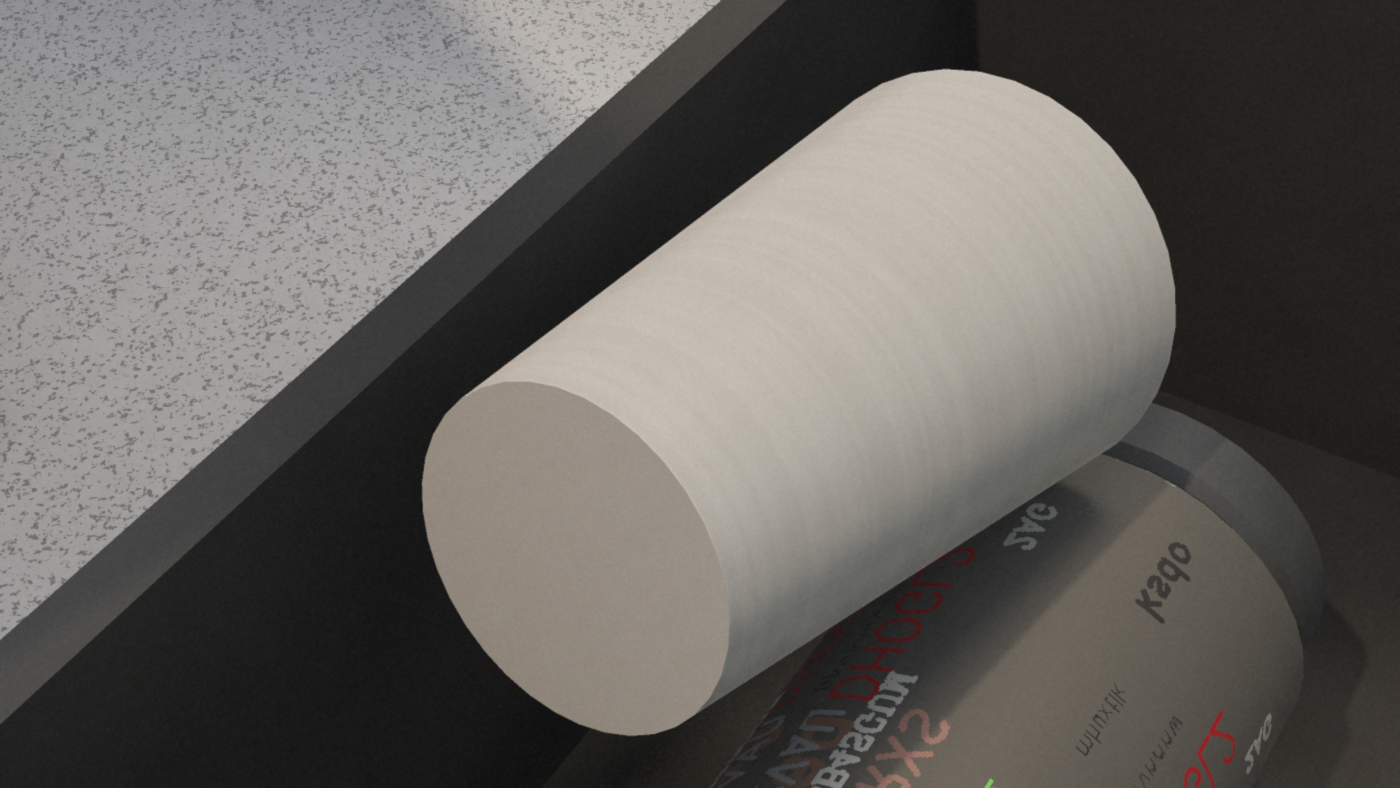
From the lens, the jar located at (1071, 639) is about 30 centimeters away.
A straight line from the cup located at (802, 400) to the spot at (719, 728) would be 15 centimeters long.
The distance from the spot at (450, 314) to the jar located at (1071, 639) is 10 centimeters.
